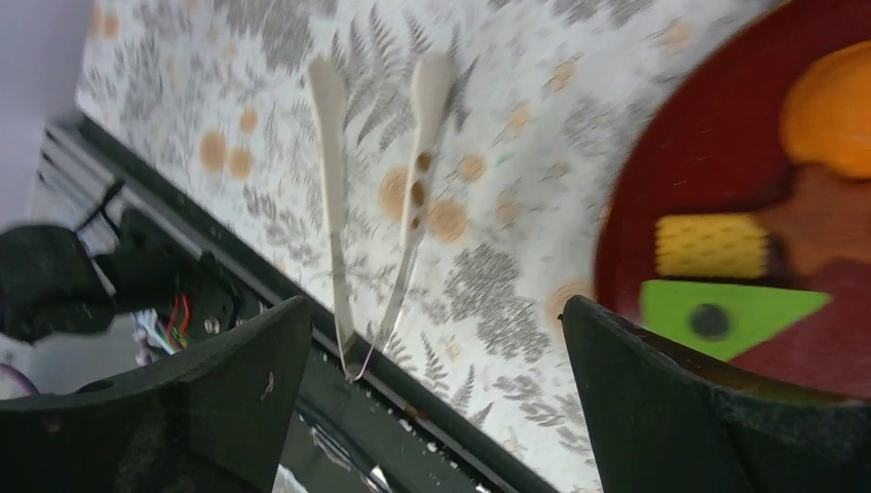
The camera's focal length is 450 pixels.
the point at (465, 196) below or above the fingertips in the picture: Above.
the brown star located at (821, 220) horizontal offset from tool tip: Right 169 mm.
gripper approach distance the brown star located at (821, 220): 54 mm.
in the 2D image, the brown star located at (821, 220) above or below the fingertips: Above.
